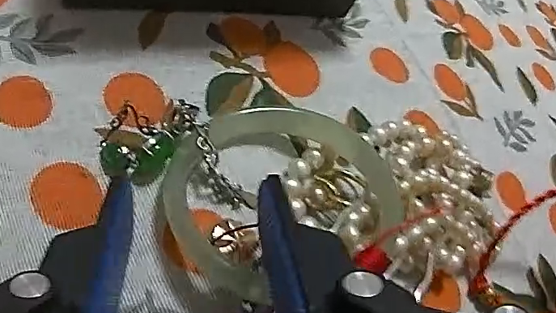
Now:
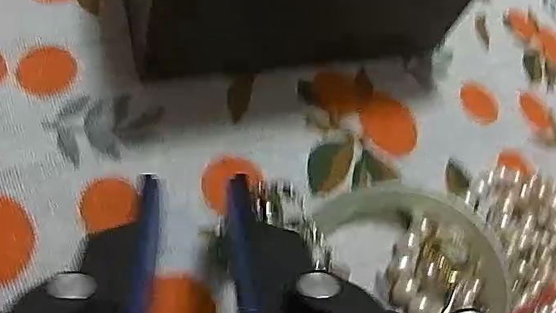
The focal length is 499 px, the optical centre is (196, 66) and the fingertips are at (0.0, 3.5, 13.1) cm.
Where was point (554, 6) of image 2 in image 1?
[485, 1]
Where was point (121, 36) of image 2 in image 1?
out of view
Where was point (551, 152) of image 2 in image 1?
[464, 119]
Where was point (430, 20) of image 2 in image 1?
out of view
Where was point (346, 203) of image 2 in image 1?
[238, 123]
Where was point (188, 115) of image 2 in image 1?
[102, 37]
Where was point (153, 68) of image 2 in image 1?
out of view
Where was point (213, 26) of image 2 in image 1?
out of view
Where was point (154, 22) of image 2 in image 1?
out of view
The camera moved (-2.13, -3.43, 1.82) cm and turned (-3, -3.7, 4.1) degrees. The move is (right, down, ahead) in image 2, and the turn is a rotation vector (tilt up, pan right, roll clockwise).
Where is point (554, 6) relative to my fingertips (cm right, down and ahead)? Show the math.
Same point in image 1: (485, 1)
Lens distortion: large, but it mostly cancels out here
With the camera's turn undone = (485, 1) rotated by (3, 3.7, -4.1) degrees = (526, -52)
Shift in y = -52 − 6 = -58 px
Pixels from centre = -52 − 66 = -118 px
Depth = (focal length × move down − pixels from centre × move ahead) ÷ shift = (499 × (-3.43) − (-118) × 1.82) ÷ (-58) = (-1711.57 − (-214.76)) ÷ (-58) = -1496.81 ÷ (-58) = 25.8 cm
Right of the camera ≈ 23.0 cm
Down from the camera ≈ -3.9 cm
From the fingertips = (right, down, depth) − fingertips = (23.0, -3.9, 25.8) − (0.0, 3.5, 13.1) = (23.0, -7.4, 12.7) cm
Between the fingers? no
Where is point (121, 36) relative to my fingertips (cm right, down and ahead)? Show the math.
Same point in image 1: out of view, so can't triangulate
Depth ≈ 17.8 cm
Right of the camera = (x − centre x) × depth ÷ focal length = (121 − 196) × 17.8 ÷ 499 = -2.7 cm
Down from the camera = (y − centre y) × depth ÷ focal length = (36 − 66) × 17.8 ÷ 499 = -1.1 cm
From the fingertips = (right, down, depth) − fingertips = (-2.7, -1.1, 17.8) − (0.0, 3.5, 13.1) = (-2.7, -4.6, 4.7) cm
Between the fingers? no
